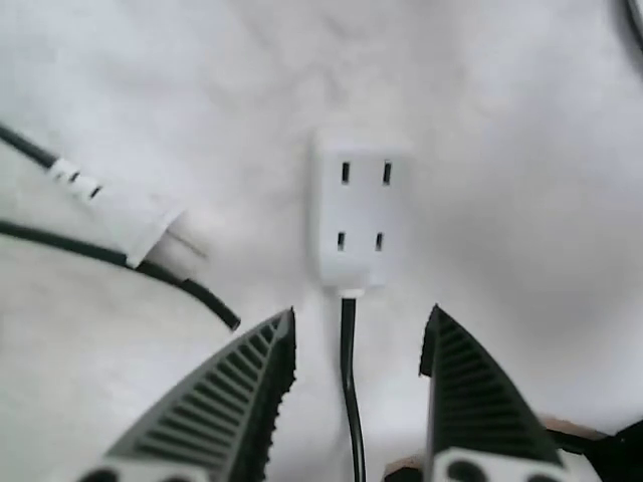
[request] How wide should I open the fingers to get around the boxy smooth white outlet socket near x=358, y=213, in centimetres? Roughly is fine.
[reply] 3 centimetres
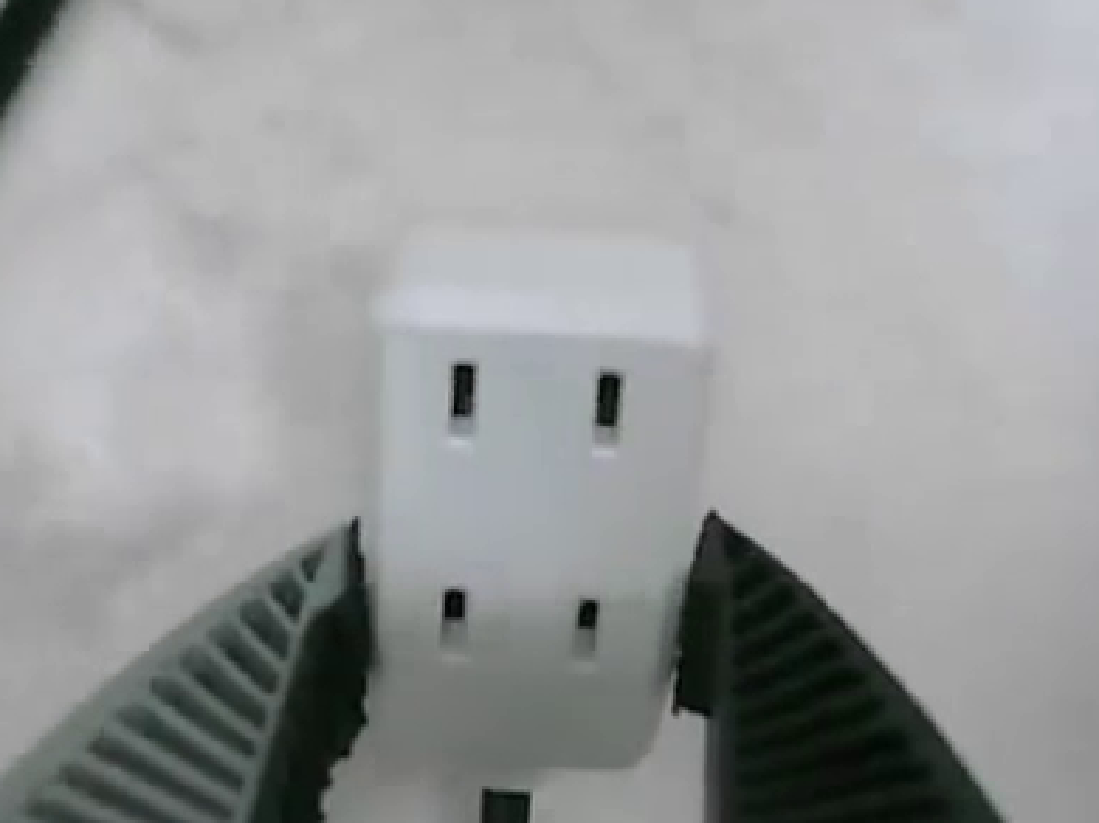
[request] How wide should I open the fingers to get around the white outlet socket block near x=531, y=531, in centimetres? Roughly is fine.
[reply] 3 centimetres
